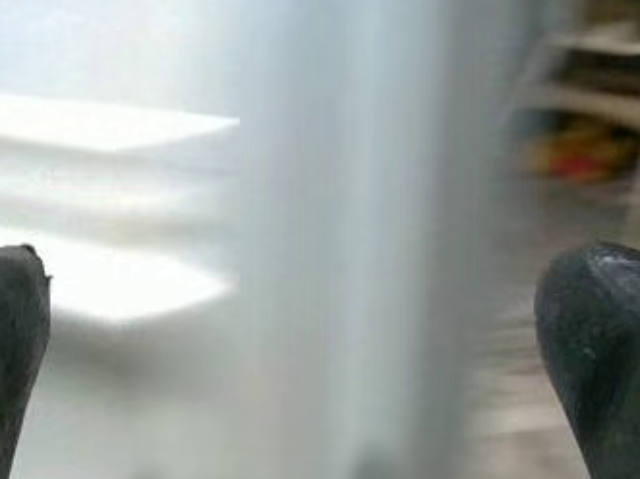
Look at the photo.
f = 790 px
Q1. the depth at the spot at (594, 321)?
A1. 9.0 centimetres

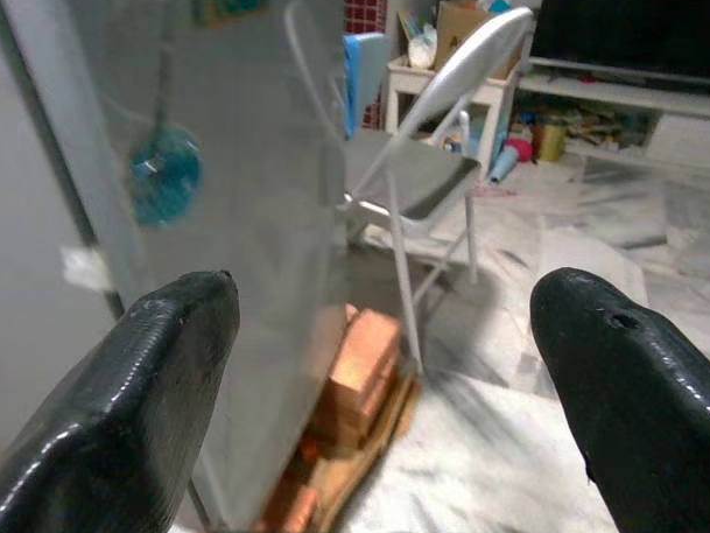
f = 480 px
Q2. the depth at the spot at (331, 113)?
A2. 65.1 centimetres

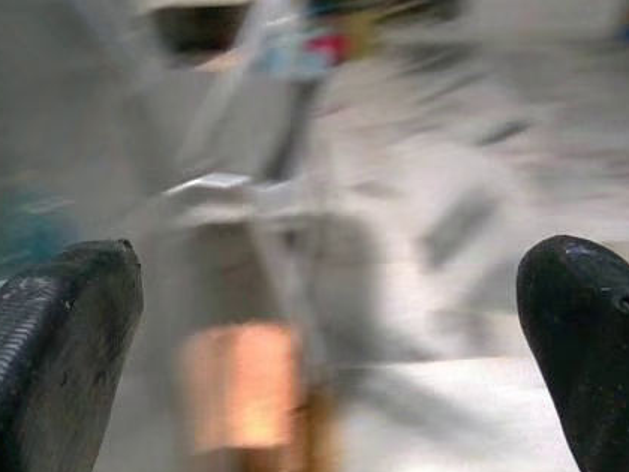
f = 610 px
Q3. the depth at the spot at (294, 185)?
A3. 84.1 centimetres

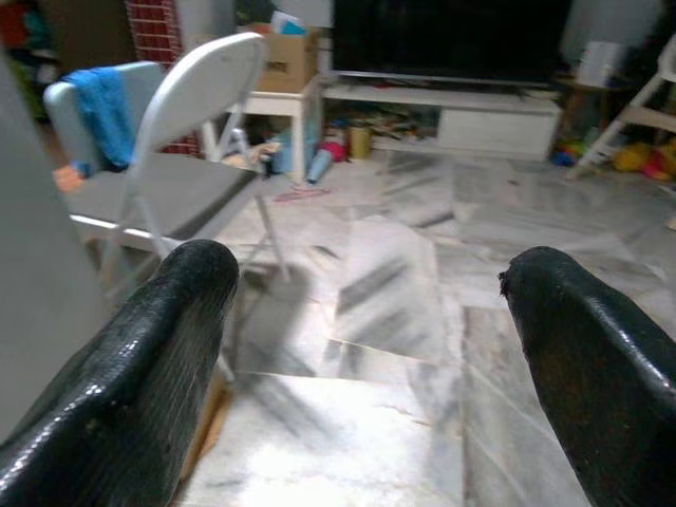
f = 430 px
Q4. the depth at the spot at (293, 348)?
A4. 109.3 centimetres

